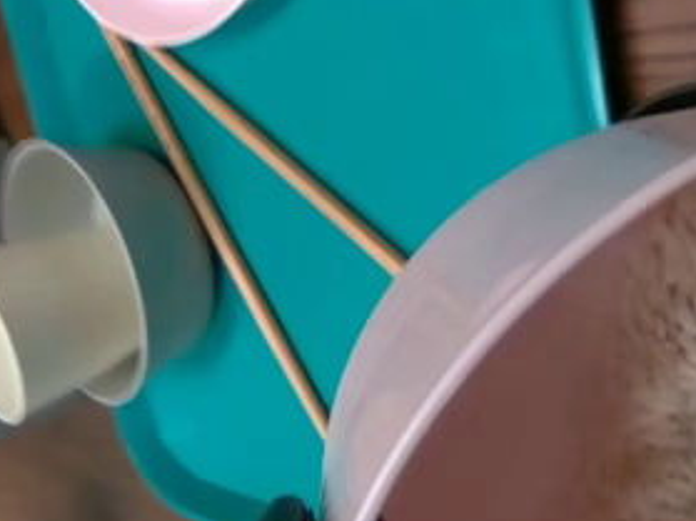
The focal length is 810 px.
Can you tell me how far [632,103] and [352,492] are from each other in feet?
0.535

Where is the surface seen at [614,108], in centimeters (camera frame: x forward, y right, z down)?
(21.3, 7.0, -4.0)

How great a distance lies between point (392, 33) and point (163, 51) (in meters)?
0.122

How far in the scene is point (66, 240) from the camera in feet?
1.141

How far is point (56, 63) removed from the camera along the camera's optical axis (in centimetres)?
40.4

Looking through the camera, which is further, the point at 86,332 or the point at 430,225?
the point at 86,332

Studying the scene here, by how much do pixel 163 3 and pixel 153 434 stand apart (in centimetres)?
23.5

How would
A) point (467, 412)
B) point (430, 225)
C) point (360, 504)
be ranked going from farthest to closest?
point (430, 225) > point (467, 412) > point (360, 504)

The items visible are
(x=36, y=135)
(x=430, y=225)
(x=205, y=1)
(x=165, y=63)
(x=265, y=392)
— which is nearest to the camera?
(x=430, y=225)

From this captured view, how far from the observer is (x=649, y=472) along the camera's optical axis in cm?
12.6

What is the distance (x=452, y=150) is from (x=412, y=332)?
164mm

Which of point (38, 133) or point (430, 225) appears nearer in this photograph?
point (430, 225)

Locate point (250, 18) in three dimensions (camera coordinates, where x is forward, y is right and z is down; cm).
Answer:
(29.6, -3.6, -8.9)

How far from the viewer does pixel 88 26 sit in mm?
373

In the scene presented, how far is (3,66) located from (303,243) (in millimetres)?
248

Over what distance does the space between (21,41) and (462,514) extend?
0.363m

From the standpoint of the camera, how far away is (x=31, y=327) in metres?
0.316

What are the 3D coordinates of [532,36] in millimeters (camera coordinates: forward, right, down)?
(222, 50, -62)

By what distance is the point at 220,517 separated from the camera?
0.398 metres

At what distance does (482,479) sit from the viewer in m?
0.120

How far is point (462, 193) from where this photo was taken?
0.254 m

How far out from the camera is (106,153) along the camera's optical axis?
1.121 ft

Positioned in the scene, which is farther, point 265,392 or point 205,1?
point 265,392
